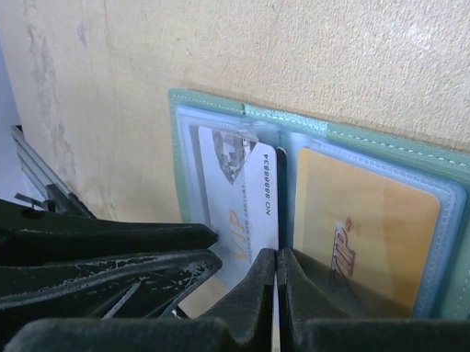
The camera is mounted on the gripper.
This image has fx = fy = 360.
The sideways correction needed to align the end effector with the gold card at (363, 228) is 29 mm right.
Relative to my fingers, the thin card at (239, 165) is on my left.
Counting only the direction the gripper points, the thin card at (239, 165) is ahead of the jaw tips by 31 mm.
The camera sees the gold card at (363, 228) at a depth of 118 mm.
